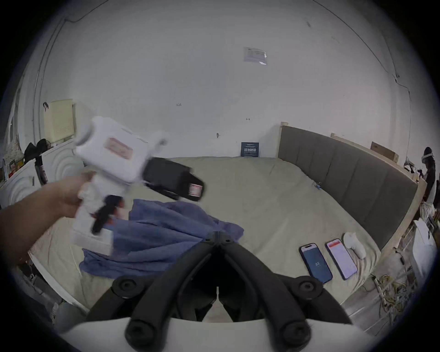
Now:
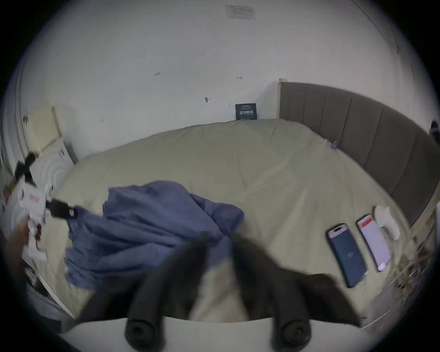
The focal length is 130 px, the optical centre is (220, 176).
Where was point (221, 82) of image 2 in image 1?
[232, 121]
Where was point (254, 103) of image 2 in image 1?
[258, 142]
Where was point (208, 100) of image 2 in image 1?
[219, 136]
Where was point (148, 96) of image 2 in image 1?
[167, 123]
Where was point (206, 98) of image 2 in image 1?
[217, 134]
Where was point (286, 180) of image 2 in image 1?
[275, 210]
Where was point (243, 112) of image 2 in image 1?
[247, 149]
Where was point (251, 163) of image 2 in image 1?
[251, 196]
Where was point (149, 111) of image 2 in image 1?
[166, 136]
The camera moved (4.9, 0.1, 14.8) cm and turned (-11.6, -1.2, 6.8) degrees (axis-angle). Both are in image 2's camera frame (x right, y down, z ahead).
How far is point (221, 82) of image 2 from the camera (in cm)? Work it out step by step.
In image 1: (232, 121)
Lens distortion: too large to triangulate
Depth ~ 81.6 cm
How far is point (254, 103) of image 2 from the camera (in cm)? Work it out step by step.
In image 1: (258, 142)
Lens distortion: too large to triangulate
Depth ~ 93.9 cm
